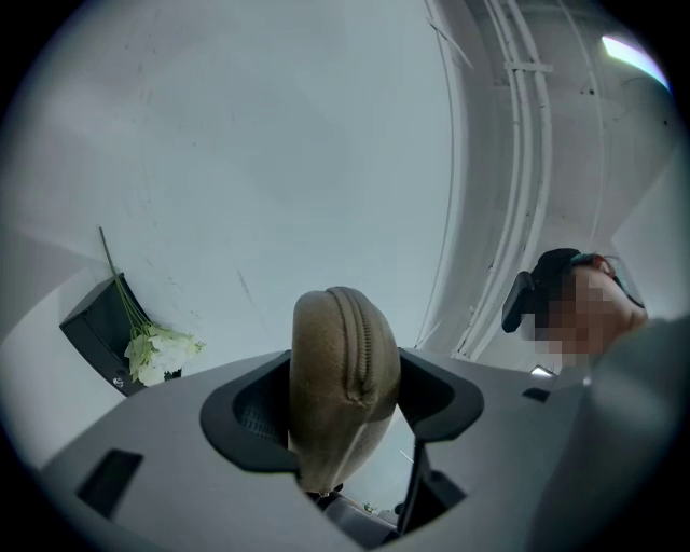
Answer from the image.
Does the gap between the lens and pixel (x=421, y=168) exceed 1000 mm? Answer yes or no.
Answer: No
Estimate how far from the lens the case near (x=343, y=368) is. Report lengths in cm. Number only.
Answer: 6.3
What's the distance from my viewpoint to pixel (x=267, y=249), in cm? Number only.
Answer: 34.6
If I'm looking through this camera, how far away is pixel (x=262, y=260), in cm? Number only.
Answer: 34.6
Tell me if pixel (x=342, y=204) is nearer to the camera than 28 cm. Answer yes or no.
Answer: No
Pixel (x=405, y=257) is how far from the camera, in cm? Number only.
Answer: 73.5
